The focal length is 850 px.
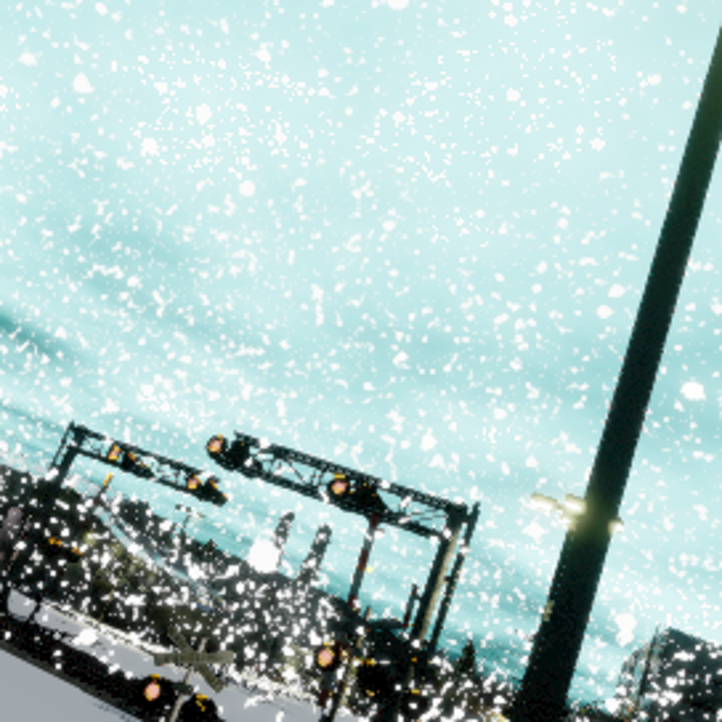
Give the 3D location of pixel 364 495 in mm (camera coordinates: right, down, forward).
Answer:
(-112, 3937, 24989)

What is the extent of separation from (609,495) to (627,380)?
26.5 inches

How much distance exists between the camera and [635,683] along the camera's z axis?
74290 mm

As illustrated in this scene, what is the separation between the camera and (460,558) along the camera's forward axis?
2437cm

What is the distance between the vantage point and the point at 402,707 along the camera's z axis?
22.7 meters

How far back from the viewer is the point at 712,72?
5.84 meters

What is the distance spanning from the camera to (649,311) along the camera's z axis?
524 cm

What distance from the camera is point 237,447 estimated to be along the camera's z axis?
26.1 m

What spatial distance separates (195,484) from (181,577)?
39.7m

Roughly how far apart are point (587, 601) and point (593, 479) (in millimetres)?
653

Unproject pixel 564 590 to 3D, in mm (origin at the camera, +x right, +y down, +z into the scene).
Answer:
(1002, 1207, 4672)

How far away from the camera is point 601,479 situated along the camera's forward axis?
4.88m

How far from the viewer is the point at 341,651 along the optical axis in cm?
2275

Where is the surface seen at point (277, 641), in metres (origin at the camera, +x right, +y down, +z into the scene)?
(-7.39, 23.13, 69.41)

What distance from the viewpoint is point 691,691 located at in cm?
6097
